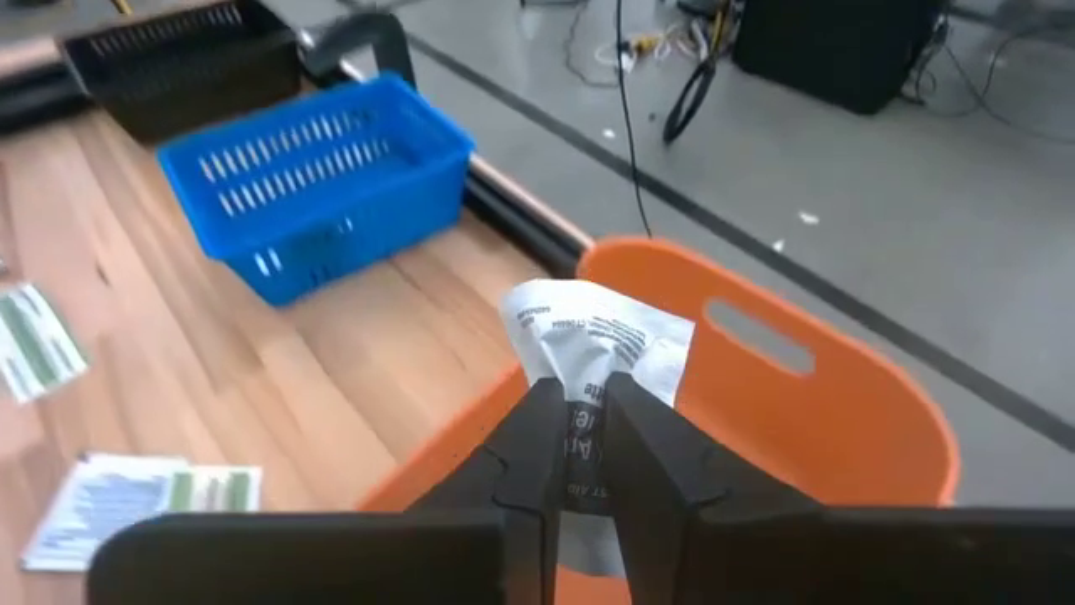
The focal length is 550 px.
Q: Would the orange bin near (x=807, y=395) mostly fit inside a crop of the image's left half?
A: no
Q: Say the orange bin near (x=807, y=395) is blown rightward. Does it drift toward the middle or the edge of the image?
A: the edge
